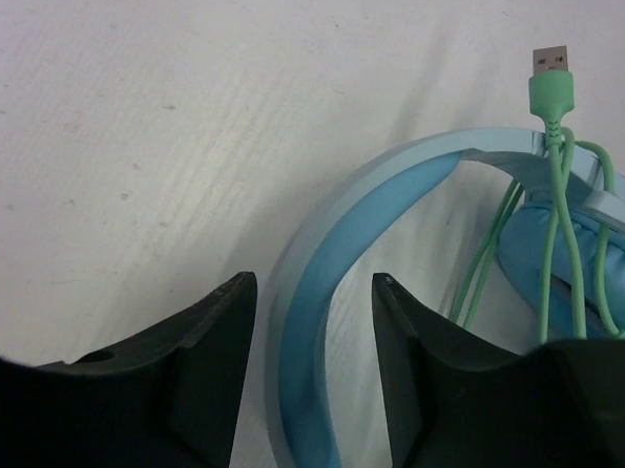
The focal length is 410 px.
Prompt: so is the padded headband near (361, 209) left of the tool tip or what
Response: no

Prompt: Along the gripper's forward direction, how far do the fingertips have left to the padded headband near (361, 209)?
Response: approx. 2.0 cm

